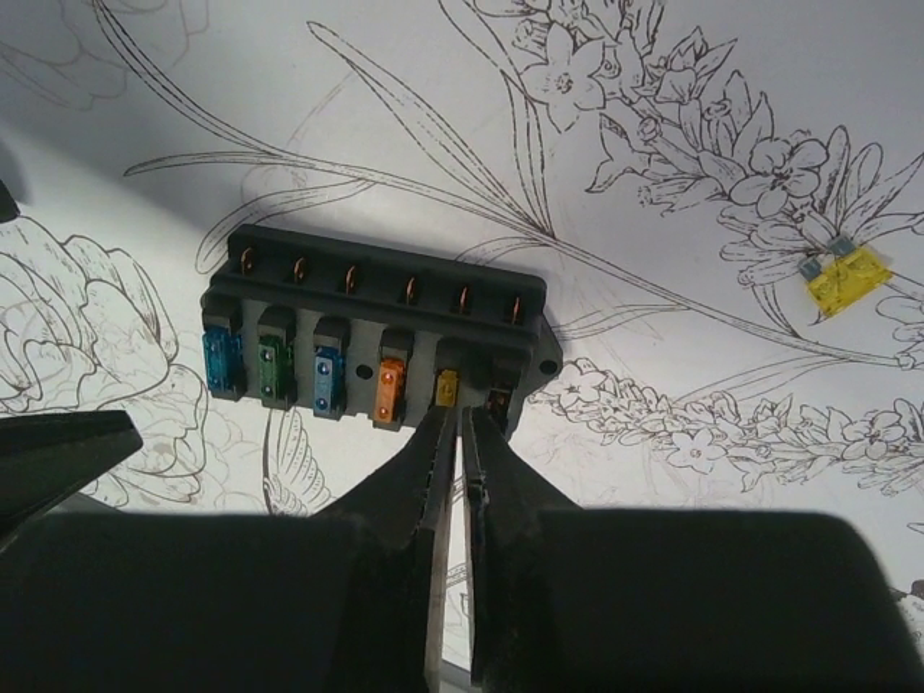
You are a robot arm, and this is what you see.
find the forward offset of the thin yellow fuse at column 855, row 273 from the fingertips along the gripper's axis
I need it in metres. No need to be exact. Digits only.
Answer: 0.03
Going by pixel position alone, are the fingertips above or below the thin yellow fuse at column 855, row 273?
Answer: Below.
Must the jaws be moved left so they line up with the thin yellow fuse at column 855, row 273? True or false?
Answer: False.
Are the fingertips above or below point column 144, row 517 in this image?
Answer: Above.
